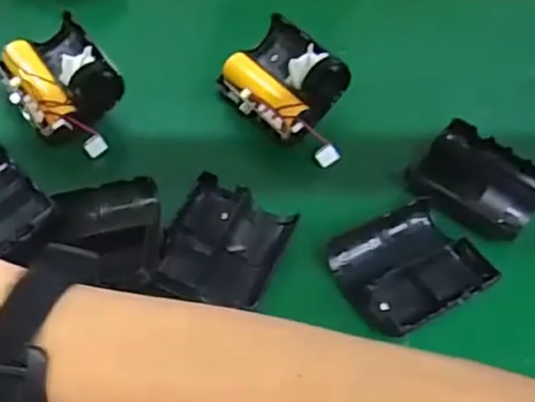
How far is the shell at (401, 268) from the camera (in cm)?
37.5
